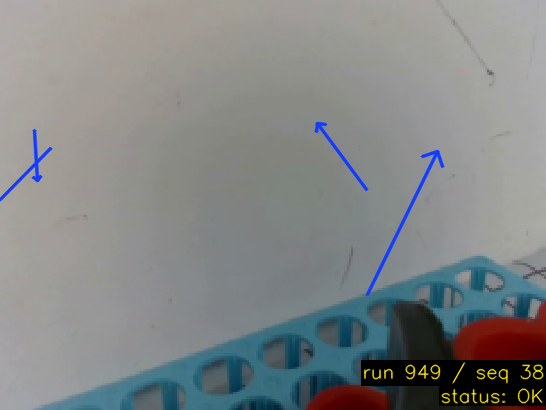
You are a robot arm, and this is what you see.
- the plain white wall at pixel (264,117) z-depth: 27.1 cm
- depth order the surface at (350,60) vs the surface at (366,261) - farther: the surface at (366,261)
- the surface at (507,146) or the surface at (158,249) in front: the surface at (158,249)
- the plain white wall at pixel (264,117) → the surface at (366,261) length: 12.2 cm
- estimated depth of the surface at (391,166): 32.5 cm
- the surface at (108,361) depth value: 27.4 cm
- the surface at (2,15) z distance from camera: 20.3 cm
